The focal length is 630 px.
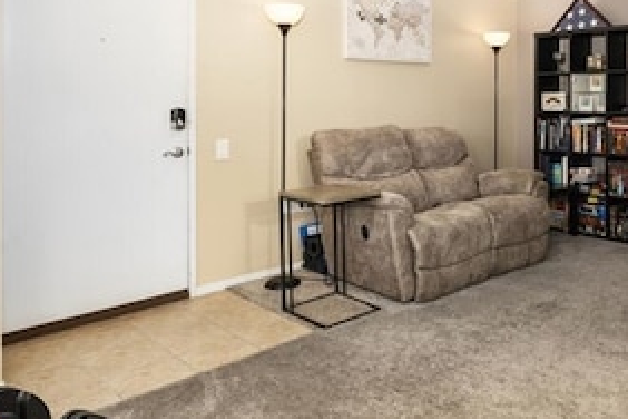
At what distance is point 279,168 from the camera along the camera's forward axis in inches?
174

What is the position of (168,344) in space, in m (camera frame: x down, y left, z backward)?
(0.63, 0.67, -3.49)

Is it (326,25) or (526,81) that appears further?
(526,81)

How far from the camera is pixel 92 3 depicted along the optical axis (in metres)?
3.58

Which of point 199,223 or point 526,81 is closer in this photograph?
point 199,223

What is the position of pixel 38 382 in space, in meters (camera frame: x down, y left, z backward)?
(0.70, 1.12, -3.19)

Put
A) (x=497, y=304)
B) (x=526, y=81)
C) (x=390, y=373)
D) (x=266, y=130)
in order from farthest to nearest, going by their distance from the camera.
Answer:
(x=526, y=81), (x=266, y=130), (x=497, y=304), (x=390, y=373)

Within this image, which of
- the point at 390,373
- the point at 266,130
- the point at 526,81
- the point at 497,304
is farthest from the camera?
the point at 526,81

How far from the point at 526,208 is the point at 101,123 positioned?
2.69 metres

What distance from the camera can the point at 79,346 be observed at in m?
3.58

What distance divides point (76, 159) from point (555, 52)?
3988 mm

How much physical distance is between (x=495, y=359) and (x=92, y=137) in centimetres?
242

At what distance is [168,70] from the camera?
3.88 metres

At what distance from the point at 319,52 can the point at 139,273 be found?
1.81m

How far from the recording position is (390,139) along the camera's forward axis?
15.0 feet

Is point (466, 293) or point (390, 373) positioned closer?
point (390, 373)

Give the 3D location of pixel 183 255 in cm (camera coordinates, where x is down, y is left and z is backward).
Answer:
(24, 73, -415)

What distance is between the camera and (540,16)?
5.60m

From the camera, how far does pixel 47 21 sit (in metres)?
3.49

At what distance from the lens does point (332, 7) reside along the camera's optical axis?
448 centimetres

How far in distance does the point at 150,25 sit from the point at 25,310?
5.28ft

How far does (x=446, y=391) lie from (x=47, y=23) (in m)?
2.68

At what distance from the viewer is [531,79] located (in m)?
5.78
